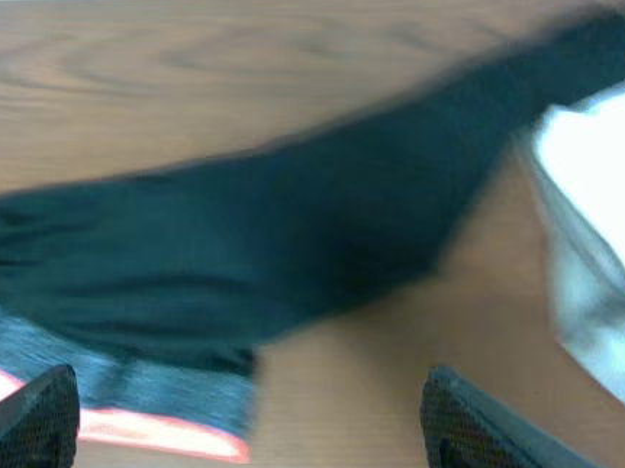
Q1. distance from camera to the spot at column 576, row 34?
[1] 72 centimetres [2] 48 centimetres [3] 107 centimetres [4] 32 centimetres
A1. 2

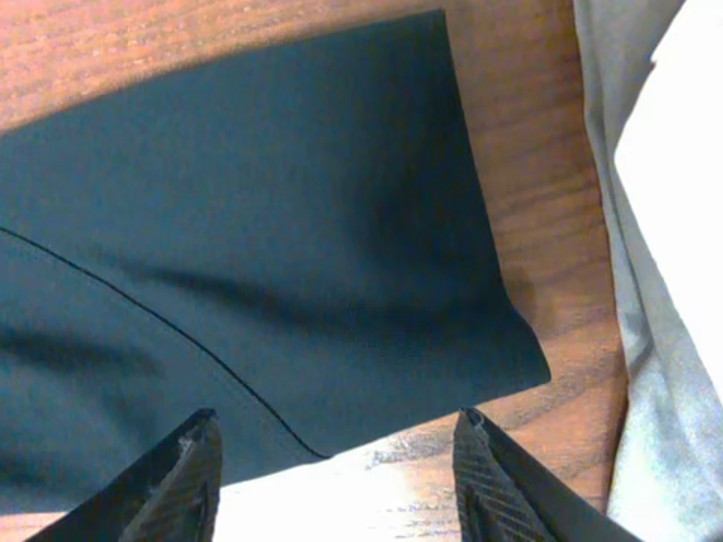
Q2. distance from camera to the spot at column 279, row 282?
[1] 25 centimetres [2] 11 centimetres [3] 16 centimetres
A2. 3

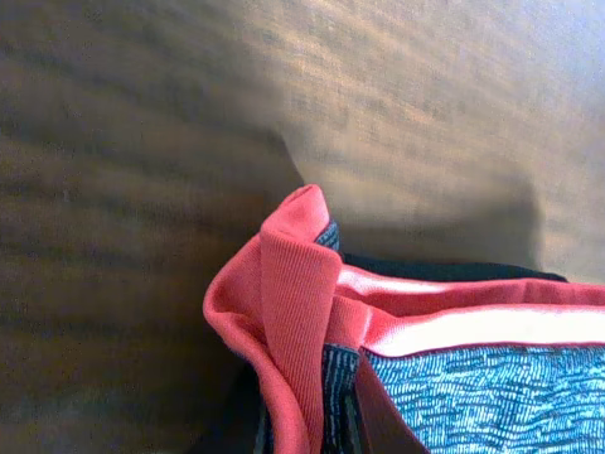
Q3. distance from camera to the spot at column 594, row 120?
[1] 21 centimetres [2] 12 centimetres
A3. 1

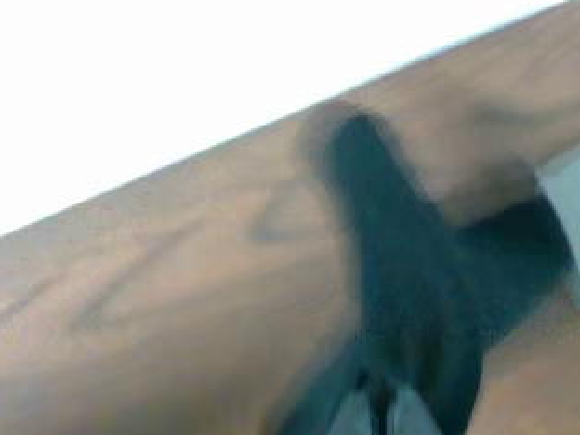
Q4. distance from camera to the spot at column 8, row 64?
[1] 82 centimetres [2] 176 centimetres [3] 38 centimetres [4] 18 centimetres
A4. 3

